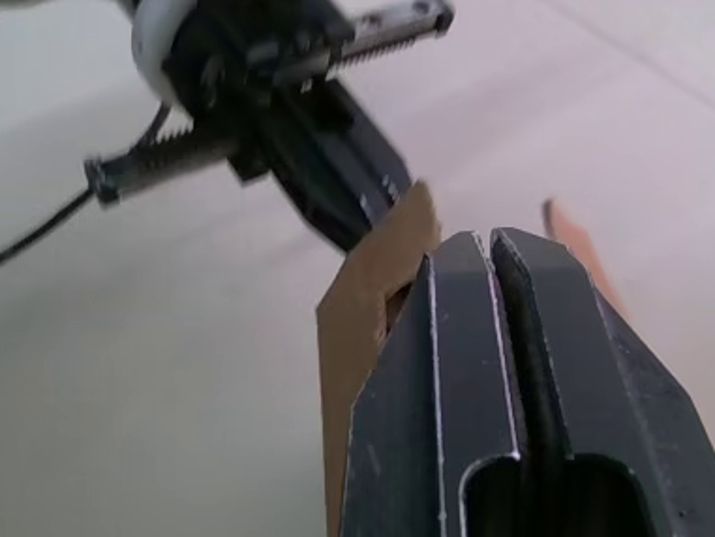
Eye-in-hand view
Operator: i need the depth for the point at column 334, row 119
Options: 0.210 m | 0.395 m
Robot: 0.210 m
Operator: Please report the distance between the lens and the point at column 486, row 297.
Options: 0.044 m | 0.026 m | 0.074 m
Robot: 0.074 m
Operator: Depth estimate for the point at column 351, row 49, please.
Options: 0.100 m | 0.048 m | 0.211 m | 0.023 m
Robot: 0.211 m
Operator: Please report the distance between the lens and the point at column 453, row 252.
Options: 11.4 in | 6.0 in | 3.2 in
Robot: 3.2 in
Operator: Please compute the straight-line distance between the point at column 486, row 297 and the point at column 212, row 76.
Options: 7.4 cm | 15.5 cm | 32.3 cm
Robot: 15.5 cm
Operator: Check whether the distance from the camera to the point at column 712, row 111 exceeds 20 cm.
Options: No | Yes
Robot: Yes
